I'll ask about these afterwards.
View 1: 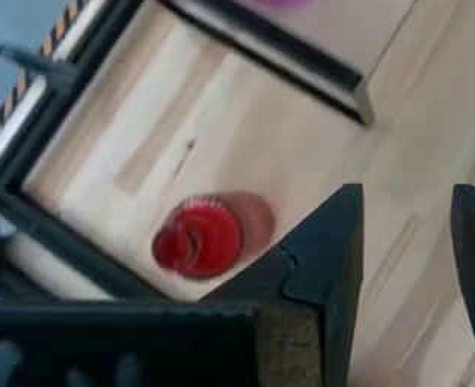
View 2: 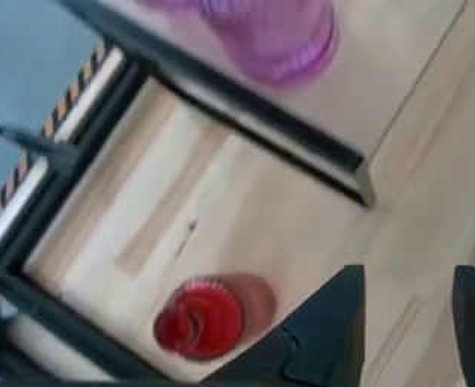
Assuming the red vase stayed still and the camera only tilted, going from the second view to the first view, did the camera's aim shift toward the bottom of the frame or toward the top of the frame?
toward the bottom of the frame
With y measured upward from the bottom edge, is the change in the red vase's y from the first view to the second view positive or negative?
negative
